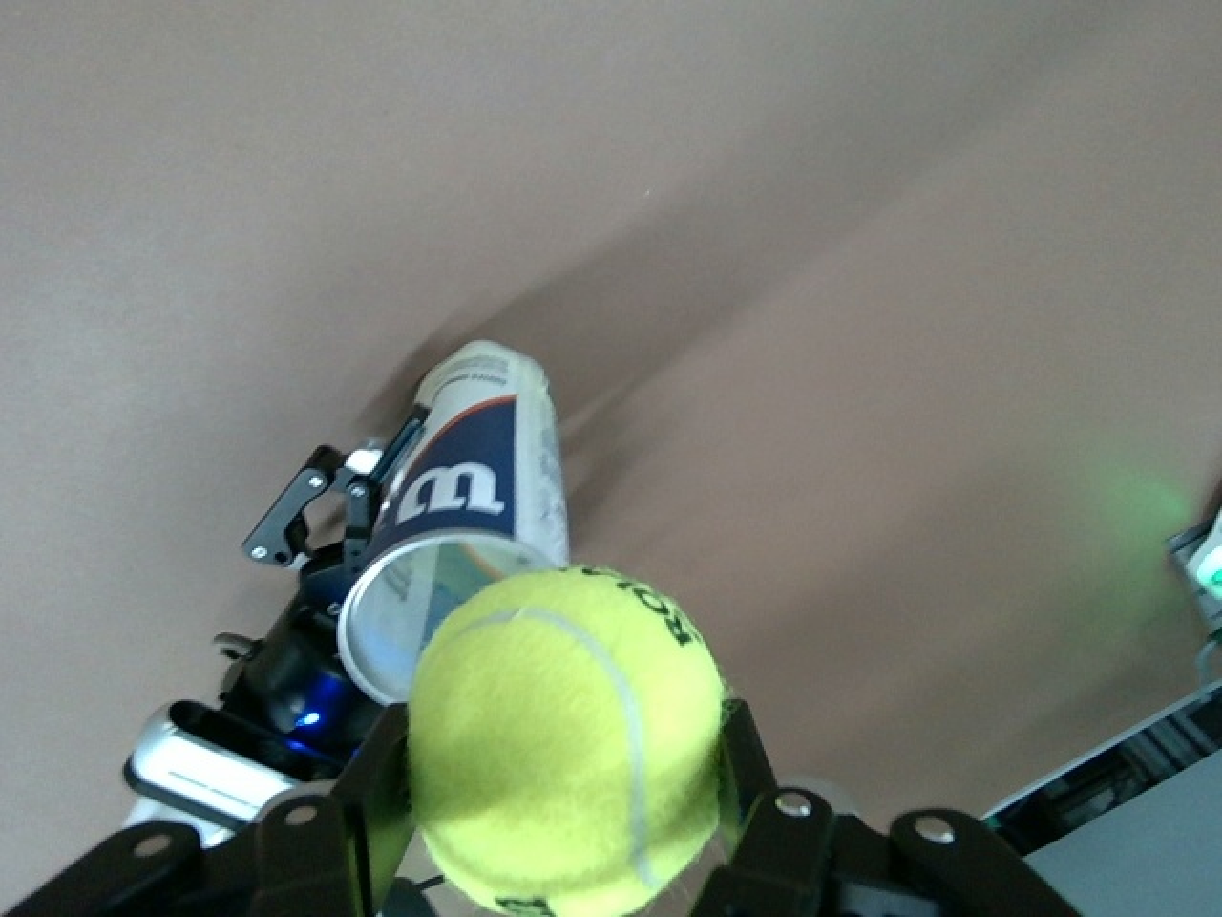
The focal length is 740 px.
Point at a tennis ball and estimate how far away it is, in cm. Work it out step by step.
Pixel: (566, 705)
Endpoints: (409, 742), (716, 742)
Span in the image = 716 − 409 = 307 px
Actual span ≈ 5.5 cm
Distance = focal length × actual span / span in the image = 740 × 5.5 / 307 = 13.3 cm
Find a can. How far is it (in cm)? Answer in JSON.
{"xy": [472, 514], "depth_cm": 24.5}
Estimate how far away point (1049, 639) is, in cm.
59.1
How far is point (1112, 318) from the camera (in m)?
0.452
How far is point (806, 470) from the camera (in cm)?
47.9
